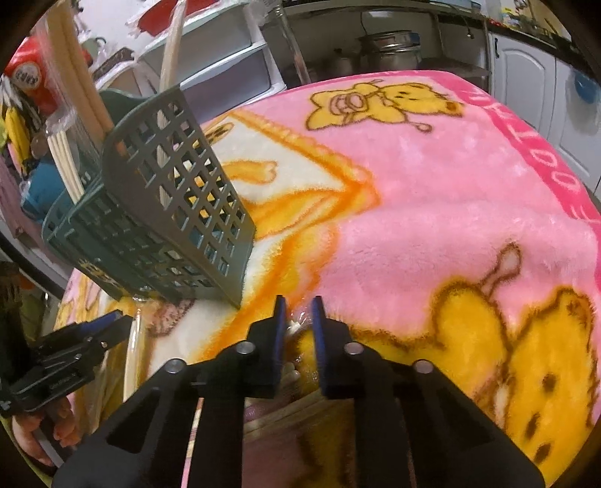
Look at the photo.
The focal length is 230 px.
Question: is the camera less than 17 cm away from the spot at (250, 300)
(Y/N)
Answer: Y

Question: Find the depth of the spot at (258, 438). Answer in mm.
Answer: approx. 87 mm

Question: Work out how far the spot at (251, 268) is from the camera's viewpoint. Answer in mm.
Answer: approx. 153 mm

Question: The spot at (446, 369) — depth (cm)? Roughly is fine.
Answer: approx. 8 cm

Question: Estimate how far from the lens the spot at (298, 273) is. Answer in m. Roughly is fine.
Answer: approx. 0.14 m

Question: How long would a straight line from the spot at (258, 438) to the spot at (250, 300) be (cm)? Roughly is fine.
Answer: approx. 8 cm

